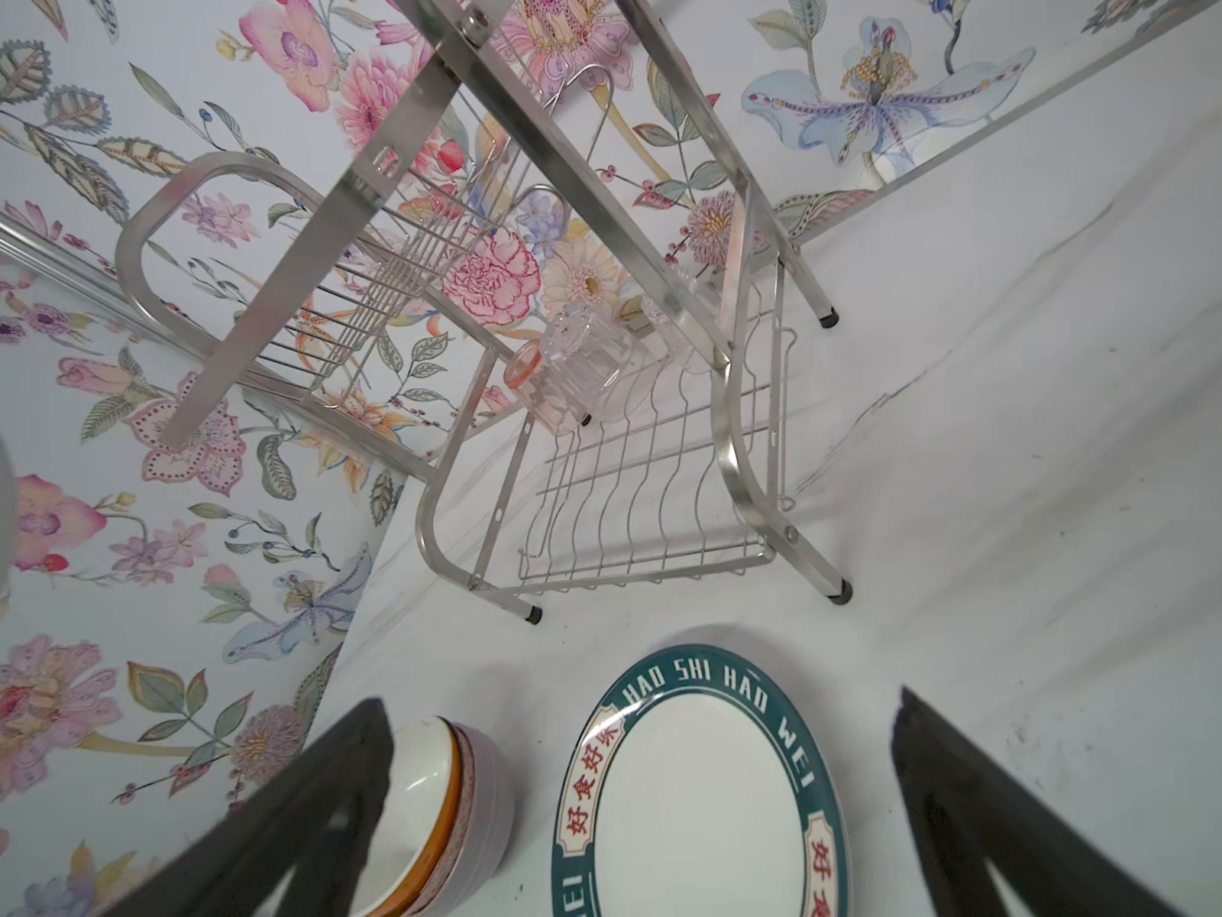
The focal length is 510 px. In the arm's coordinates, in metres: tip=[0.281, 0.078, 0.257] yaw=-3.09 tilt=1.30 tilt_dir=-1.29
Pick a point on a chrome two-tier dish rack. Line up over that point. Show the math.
Chrome two-tier dish rack: at (652, 498)
Spot straight below the gripper: (968, 851)
Gap right in the image ≈ -0.171 m
Gap up in the image ≈ 0.265 m
Image right, in the arm's axes = (cos(yaw), sin(yaw)) = (cos(-3.09), sin(-3.09)) = (-0.999, -0.052)
Image up, in the arm's axes = (-sin(yaw), cos(yaw)) = (0.052, -0.999)
Move = gap right × image right + gap up × image up = -0.171 × (-0.999, -0.052) + 0.265 × (0.052, -0.999) = (0.185, -0.256) m
Goal = tip + move = (0.281, 0.078) + (0.185, -0.256) = (0.466, -0.178) m
Length of the move = √(0.185² + (-0.256)²) = 0.316 m
Lined up before moving (within 0.02 m)? 0.316 ≥ 0.02, so no
